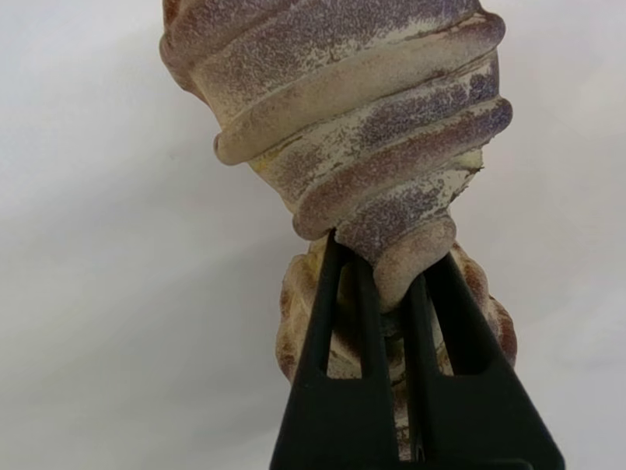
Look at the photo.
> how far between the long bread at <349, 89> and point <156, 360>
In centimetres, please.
13.5 cm
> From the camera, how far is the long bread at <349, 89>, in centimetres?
9.4 cm
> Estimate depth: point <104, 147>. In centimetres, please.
16.8 cm
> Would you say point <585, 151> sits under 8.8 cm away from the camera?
No
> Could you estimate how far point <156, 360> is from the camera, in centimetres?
18.7 cm
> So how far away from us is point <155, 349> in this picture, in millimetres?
186 mm
